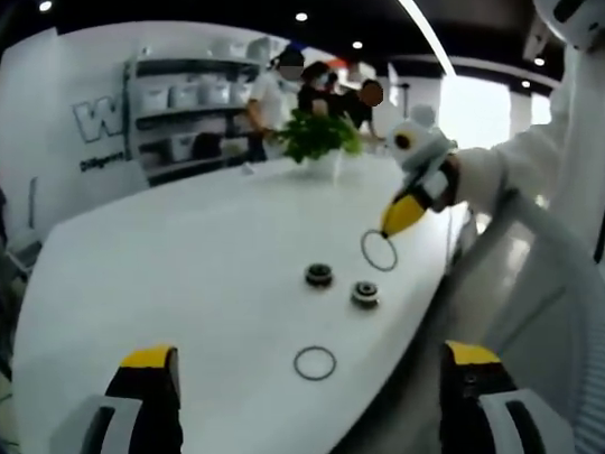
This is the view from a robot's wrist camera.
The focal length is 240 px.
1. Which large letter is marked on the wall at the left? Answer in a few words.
A large letter W
2. Distance from camera: which is greater, the spot at pixel (239, 380) or the potted plant near (313, 141)? Format: JSON
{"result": "potted plant near (313, 141)"}
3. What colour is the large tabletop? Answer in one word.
White
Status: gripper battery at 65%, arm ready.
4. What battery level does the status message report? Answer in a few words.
65%
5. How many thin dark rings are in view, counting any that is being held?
There are two thin dark rings.
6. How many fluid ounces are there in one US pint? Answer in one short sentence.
There are 16 US fluid ounces in one US pint.
